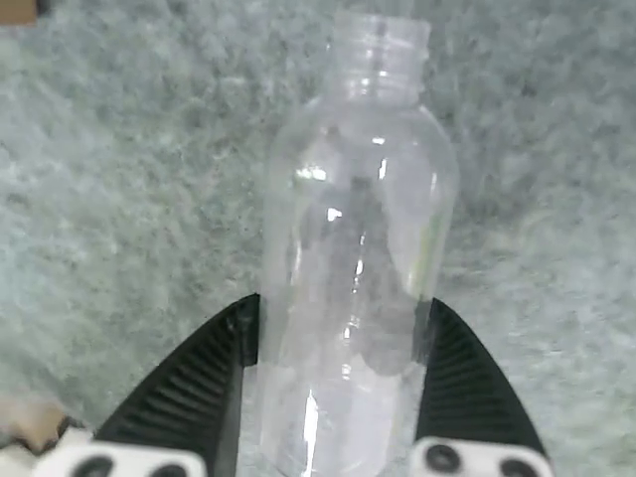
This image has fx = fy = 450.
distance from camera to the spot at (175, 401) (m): 0.088
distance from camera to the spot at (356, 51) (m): 0.119
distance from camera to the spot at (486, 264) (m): 0.147
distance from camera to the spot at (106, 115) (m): 0.134
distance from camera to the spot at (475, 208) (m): 0.139
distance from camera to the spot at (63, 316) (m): 0.168
